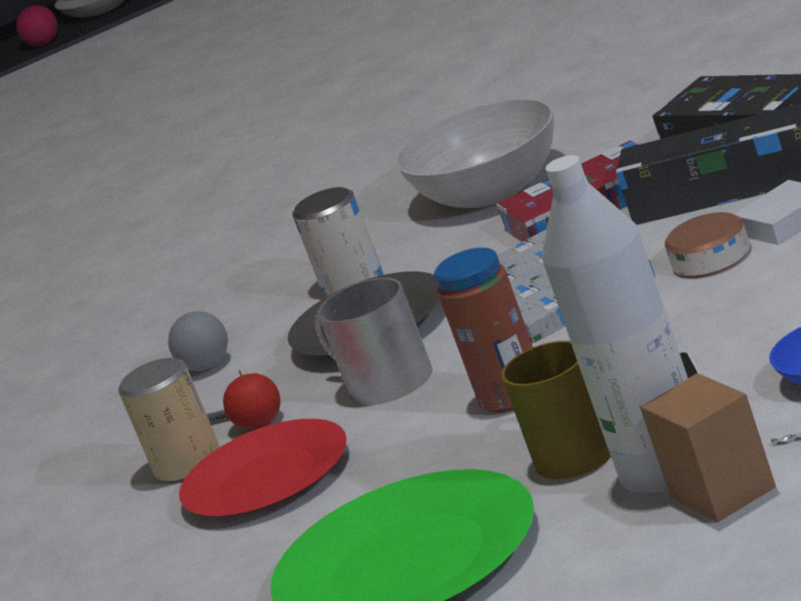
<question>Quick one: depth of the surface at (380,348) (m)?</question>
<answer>Around 2.71 m.</answer>
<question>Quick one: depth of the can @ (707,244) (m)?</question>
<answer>Around 2.73 m.</answer>
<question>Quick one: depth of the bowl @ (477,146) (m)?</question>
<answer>Around 3.22 m.</answer>
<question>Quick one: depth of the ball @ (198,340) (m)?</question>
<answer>Around 2.93 m.</answer>
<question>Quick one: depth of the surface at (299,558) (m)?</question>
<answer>Around 2.46 m.</answer>
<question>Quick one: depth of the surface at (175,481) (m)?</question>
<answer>Around 2.73 m.</answer>
